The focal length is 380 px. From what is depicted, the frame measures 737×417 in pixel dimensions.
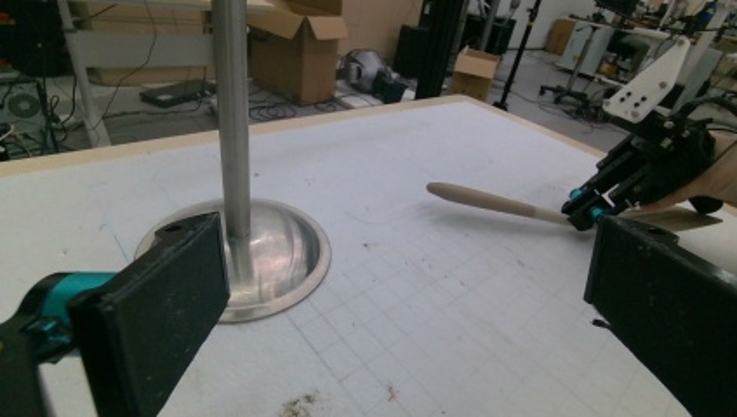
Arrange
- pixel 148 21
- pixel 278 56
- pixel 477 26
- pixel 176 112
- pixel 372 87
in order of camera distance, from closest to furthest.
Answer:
pixel 148 21 < pixel 176 112 < pixel 278 56 < pixel 372 87 < pixel 477 26

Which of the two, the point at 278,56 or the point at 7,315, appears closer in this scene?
the point at 7,315

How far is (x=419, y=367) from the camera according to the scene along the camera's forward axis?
245 mm

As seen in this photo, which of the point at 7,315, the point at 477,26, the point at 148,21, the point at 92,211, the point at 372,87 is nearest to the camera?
the point at 7,315

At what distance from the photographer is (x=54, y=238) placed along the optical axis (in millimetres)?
289

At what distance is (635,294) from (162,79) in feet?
8.477

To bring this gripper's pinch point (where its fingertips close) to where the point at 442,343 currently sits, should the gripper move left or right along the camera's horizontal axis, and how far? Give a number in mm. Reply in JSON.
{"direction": "right", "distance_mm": 42}

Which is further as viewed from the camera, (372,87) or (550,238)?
(372,87)

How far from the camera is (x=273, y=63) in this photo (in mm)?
2312

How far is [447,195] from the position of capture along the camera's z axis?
0.399 meters

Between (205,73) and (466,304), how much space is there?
2.414 meters

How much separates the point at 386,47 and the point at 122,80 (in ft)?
6.860

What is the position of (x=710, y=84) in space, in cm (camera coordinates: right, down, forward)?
(296.4, -108.0, 325.7)

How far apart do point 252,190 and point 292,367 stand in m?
0.207

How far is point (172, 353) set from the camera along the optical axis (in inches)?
2.68

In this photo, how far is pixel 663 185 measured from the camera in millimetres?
355

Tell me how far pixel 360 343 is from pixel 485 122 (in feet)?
1.826

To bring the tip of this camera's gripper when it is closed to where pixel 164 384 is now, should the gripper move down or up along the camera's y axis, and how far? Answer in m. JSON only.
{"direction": "down", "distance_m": 0.023}

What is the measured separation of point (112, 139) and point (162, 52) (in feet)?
1.482

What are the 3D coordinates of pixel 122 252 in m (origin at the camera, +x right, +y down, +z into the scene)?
(-0.190, 0.034, 0.288)

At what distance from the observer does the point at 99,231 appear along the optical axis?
30.3 centimetres

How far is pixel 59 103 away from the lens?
5.994 feet

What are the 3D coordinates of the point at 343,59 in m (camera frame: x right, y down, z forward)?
(-0.186, -1.077, 2.730)

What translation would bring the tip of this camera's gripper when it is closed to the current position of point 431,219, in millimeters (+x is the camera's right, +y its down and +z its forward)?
(56, 4, 280)

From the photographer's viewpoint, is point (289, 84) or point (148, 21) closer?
point (148, 21)

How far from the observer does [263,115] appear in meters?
2.106

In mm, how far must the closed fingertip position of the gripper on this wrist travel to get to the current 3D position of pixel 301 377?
155
